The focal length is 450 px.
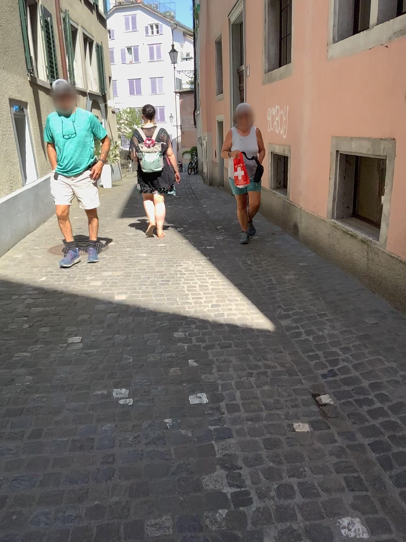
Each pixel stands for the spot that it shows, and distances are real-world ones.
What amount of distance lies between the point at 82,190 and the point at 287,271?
2.31 metres

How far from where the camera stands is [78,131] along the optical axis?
14.7 feet

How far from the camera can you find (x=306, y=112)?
15.4 feet

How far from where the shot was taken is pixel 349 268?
4004mm

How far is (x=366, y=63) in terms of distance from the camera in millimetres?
3469

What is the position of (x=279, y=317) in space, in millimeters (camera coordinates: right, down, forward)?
(566, 362, 3402)

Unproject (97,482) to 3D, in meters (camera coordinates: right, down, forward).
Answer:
(-0.43, 0.85, 1.81)

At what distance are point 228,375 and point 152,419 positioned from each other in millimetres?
578

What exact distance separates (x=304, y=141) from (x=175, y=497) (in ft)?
13.0

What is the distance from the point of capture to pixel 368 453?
6.51ft

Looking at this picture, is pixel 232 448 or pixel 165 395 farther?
pixel 165 395

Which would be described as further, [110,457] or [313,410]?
[313,410]

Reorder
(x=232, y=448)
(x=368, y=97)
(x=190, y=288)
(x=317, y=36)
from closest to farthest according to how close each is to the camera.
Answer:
(x=232, y=448) → (x=368, y=97) → (x=190, y=288) → (x=317, y=36)

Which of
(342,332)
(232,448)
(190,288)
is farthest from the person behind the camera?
(190,288)

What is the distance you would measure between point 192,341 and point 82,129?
266cm

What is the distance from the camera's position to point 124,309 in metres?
3.58

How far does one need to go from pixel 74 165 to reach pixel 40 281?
1233 millimetres

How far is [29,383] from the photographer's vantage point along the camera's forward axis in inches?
98.6

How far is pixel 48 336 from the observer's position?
10.1 ft

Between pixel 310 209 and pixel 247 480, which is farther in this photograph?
pixel 310 209

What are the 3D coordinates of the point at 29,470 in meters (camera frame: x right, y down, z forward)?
(-0.72, 0.83, 1.87)

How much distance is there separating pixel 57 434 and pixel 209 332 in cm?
134

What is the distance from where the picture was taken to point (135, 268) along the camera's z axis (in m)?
4.57
